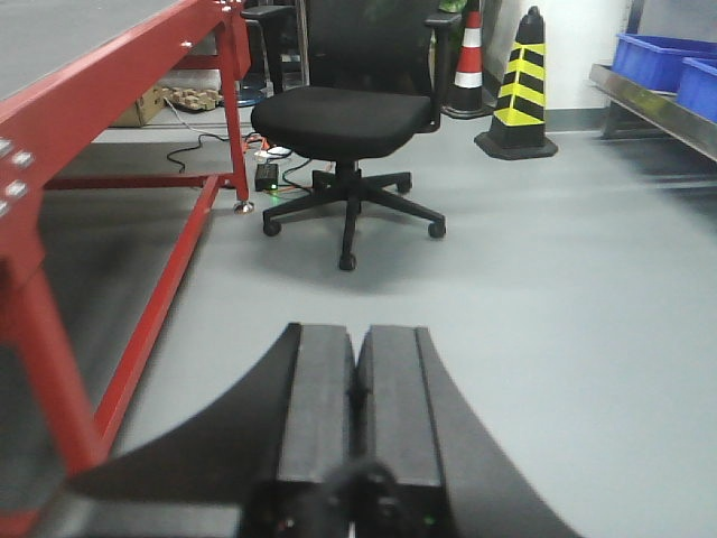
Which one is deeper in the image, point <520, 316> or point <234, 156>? Point <234, 156>
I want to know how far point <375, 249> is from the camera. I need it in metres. 1.82 m
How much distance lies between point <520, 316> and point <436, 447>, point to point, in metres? 1.49 m
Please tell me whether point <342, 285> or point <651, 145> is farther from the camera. Point <651, 145>
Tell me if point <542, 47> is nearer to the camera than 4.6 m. Yes
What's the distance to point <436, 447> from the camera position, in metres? 0.09 m
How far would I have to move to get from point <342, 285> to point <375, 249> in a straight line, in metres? 0.24 m
